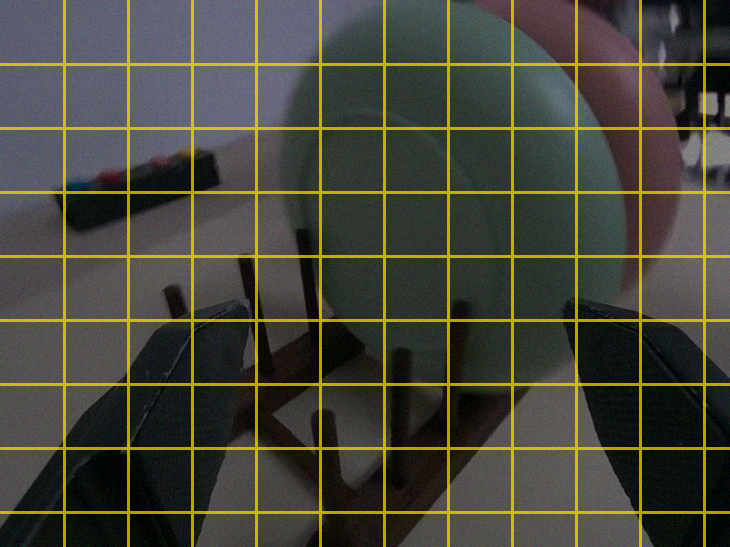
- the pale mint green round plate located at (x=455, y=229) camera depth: 18.1 centimeters
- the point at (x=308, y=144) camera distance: 22.4 centimeters
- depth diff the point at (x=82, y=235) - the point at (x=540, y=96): 31.5 centimeters
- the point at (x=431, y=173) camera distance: 17.8 centimeters
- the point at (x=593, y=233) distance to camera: 15.5 centimeters
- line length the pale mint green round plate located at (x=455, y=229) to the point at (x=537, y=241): 3.3 centimeters
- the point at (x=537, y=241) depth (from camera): 16.0 centimeters
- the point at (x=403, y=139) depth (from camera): 18.1 centimeters
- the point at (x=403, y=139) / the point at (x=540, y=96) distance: 5.4 centimeters
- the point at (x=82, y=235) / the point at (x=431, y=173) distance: 42.9 centimeters
